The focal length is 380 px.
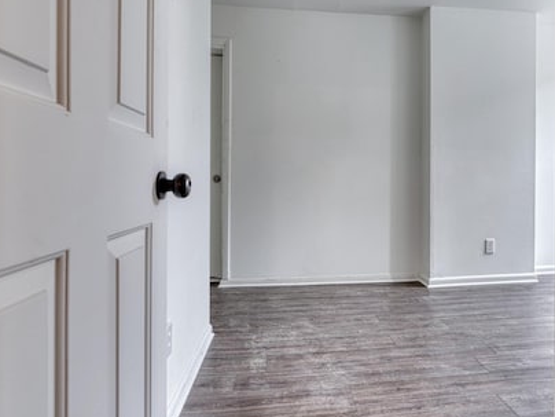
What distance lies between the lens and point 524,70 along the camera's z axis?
9.72ft

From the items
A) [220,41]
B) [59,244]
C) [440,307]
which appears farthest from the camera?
[220,41]

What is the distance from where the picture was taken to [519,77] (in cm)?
297

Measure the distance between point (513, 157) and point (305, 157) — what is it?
1.81 meters

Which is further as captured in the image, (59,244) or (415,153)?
(415,153)

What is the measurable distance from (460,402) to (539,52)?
3.27m

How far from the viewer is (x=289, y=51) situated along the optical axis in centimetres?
318

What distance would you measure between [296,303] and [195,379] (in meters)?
1.13

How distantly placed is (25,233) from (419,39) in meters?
3.46

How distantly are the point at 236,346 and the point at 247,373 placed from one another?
0.32 meters

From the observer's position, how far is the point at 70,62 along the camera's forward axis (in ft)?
1.81

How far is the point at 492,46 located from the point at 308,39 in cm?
160

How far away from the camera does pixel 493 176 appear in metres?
3.03

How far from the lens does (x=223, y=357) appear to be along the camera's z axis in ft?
6.77

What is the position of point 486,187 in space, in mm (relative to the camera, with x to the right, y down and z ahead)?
(1822, -179, 3036)

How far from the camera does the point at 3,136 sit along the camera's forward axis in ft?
1.41

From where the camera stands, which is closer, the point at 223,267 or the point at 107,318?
the point at 107,318

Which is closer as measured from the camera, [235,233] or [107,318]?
[107,318]

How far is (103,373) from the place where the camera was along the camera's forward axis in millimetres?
661

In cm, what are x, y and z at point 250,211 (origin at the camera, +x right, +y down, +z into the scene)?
(-20, 2, 328)

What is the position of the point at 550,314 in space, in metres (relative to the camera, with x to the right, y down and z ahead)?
(1.86, 0.72, 2.36)

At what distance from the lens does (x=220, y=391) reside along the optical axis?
173 centimetres

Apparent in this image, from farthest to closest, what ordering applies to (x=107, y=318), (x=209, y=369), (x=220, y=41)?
(x=220, y=41)
(x=209, y=369)
(x=107, y=318)
